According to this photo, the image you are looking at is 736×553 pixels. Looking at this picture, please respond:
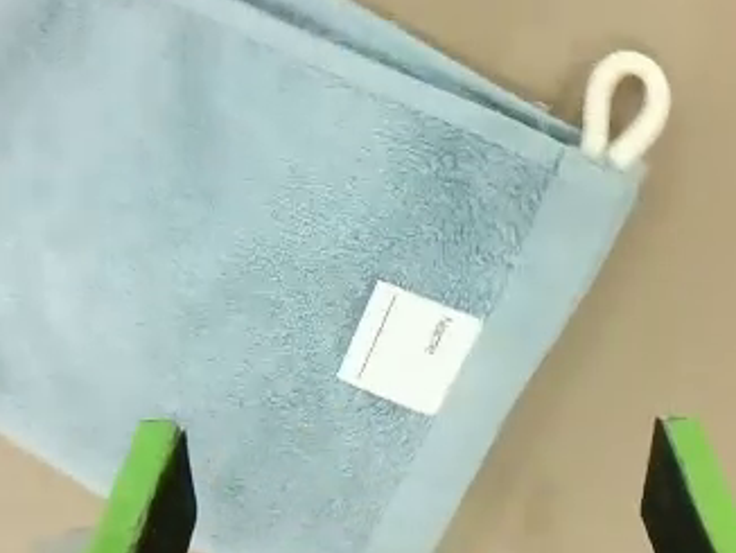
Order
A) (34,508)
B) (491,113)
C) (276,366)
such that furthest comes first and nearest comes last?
(34,508), (276,366), (491,113)

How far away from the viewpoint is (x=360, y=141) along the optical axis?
8.79 inches

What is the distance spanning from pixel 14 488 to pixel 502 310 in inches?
7.26

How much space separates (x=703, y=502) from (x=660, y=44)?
0.468 ft

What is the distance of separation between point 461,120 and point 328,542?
0.142 meters

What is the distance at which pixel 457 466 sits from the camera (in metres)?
0.248

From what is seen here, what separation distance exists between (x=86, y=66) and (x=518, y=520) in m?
0.194

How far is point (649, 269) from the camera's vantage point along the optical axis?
22.6cm

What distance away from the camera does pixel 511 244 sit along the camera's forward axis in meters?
0.227

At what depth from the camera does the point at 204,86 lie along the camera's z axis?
0.225 metres

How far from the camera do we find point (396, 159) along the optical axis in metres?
0.223

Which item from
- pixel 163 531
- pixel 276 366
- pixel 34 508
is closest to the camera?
pixel 163 531

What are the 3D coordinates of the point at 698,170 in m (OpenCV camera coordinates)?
(0.093, -0.029, 0.217)

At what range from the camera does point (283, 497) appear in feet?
0.846

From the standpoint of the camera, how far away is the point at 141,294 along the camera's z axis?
9.63 inches

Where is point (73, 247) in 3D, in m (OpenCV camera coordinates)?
(-0.092, -0.008, 0.243)

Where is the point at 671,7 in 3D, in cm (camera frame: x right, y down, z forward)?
(8.3, -7.3, 20.5)

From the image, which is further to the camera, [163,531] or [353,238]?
[353,238]

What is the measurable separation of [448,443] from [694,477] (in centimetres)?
13.6

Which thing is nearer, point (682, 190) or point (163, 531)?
point (163, 531)

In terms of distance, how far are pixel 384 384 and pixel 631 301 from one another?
7.7cm

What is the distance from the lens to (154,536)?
11.4 cm

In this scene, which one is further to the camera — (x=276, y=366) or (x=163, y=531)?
(x=276, y=366)
